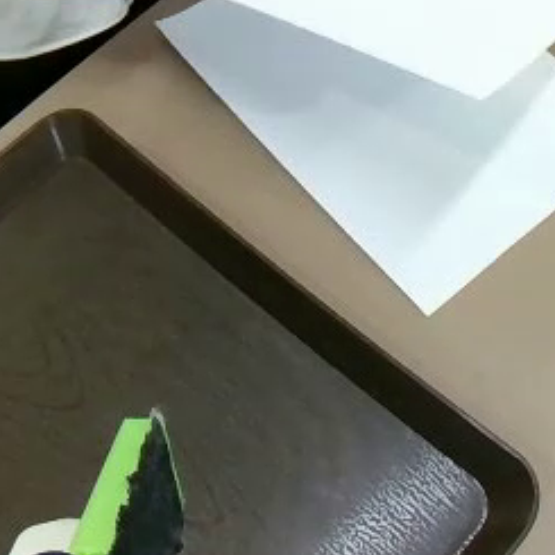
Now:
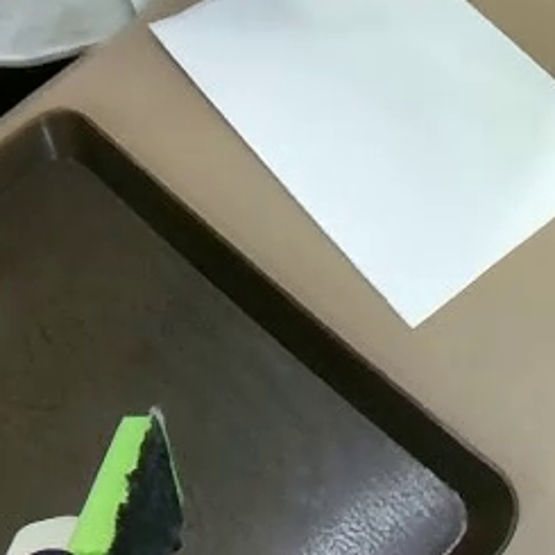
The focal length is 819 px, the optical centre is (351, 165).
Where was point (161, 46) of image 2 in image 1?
[168, 43]
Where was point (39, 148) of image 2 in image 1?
[48, 149]
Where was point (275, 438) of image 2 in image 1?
[293, 431]
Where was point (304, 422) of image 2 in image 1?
[322, 414]
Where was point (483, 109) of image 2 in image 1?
[492, 96]
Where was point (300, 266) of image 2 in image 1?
[313, 258]
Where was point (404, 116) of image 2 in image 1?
[413, 105]
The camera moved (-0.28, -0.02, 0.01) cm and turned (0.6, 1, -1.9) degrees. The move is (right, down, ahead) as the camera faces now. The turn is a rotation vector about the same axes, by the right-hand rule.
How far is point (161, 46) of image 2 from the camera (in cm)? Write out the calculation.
In image 1: (168, 43)
Lens distortion: small
Corrected for the turn = (168, 43) rotated by (-0.6, -1, 1.9) degrees = (157, 45)
Disparity in x = 157 − 161 = -4 px, too small to triangulate
Depth ≈ 58.6 cm
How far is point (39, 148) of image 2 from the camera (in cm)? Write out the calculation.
In image 1: (48, 149)
Lens distortion: too large to triangulate
Depth ≈ 51.5 cm
